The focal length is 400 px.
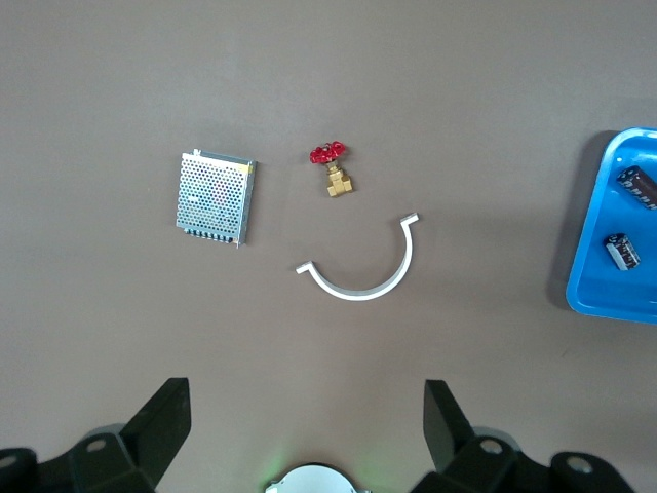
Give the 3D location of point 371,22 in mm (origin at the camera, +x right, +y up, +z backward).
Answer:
(54, 314, -542)

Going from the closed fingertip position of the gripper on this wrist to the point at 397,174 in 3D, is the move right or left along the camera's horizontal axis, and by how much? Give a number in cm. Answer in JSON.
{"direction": "right", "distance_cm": 10.7}

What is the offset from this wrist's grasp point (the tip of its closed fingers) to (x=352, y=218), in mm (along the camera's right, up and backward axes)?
(42, 112, -442)

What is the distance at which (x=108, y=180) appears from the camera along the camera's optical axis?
0.63 metres

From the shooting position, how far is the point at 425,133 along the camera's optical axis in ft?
1.86

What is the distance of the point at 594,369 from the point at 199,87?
2.456ft

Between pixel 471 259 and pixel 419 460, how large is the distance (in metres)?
0.37

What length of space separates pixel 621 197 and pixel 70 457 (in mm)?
676

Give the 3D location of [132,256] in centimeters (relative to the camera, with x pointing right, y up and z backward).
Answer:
(-32.9, -0.9, -65.5)

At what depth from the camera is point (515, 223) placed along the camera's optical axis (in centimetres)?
58.5

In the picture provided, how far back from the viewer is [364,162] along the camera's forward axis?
23.06 inches

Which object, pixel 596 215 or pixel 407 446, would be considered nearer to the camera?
pixel 596 215

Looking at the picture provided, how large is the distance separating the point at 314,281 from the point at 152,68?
1.316 feet

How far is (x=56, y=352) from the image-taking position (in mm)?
711

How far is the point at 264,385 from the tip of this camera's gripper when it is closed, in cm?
56.0

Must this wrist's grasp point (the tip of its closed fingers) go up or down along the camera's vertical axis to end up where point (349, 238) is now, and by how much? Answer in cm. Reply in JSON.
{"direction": "up", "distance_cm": 8.1}

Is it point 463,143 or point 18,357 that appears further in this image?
point 18,357

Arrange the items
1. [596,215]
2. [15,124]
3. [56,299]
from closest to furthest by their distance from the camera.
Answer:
[596,215] → [15,124] → [56,299]

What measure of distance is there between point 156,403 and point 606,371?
0.71 metres

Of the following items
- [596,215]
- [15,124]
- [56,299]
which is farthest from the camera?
[56,299]

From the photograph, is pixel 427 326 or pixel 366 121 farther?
pixel 427 326

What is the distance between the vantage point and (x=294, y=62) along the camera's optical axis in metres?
0.56

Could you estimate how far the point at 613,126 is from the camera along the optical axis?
21.42 inches

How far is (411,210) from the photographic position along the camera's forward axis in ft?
1.95

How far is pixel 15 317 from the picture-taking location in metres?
0.70

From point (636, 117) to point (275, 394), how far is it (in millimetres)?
688

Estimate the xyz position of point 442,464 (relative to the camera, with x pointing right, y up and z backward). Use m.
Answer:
(0.033, -0.064, -0.119)
